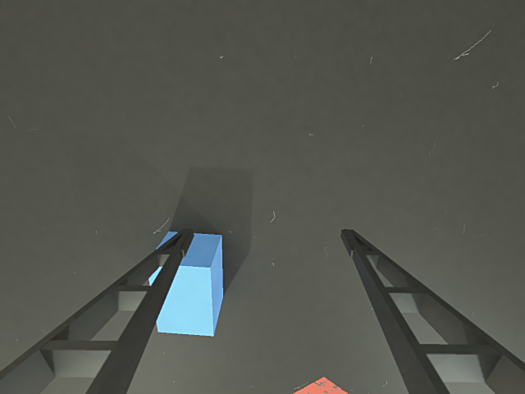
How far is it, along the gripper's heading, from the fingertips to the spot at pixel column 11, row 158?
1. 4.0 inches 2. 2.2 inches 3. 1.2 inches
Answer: 1. 4.0 inches
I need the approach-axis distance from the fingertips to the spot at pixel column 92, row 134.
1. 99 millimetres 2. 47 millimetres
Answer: 1. 99 millimetres
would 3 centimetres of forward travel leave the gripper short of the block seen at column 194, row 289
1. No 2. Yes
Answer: 2. Yes
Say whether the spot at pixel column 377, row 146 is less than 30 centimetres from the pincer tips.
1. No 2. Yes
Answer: 2. Yes
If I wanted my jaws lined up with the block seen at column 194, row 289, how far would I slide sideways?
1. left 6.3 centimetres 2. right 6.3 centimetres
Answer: 1. left 6.3 centimetres
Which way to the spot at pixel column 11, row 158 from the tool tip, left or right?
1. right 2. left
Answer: 2. left
